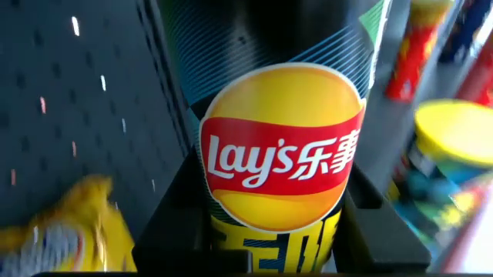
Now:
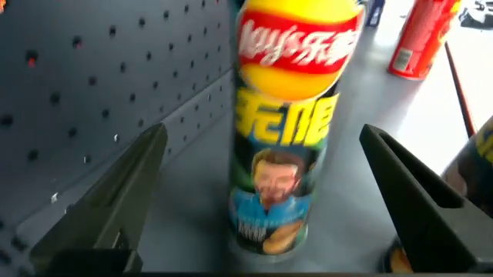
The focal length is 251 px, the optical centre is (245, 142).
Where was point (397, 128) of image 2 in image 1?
hidden
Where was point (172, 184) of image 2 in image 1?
hidden
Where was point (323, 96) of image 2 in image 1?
moved
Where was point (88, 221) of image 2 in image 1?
on the gripper
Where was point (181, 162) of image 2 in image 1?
hidden
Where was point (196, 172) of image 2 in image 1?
hidden
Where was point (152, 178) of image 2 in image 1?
on the gripper
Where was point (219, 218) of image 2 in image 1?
hidden
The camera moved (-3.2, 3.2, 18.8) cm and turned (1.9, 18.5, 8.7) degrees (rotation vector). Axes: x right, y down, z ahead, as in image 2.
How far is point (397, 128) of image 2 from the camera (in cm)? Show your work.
Match in image 1: hidden, so can't triangulate
Estimated depth ≈ 32.9 cm
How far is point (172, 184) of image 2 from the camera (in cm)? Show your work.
Match in image 1: hidden, so can't triangulate
Estimated depth ≈ 24.6 cm
